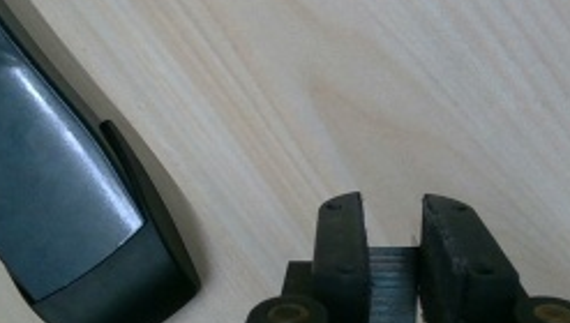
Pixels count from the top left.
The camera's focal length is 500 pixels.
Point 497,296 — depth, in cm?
7.0 centimeters
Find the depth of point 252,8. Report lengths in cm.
17.5 centimeters
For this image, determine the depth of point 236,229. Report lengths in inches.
6.7 inches
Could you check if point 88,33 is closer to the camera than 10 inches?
yes
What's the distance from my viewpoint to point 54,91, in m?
0.165 meters
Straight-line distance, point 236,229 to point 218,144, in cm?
2.9 centimeters
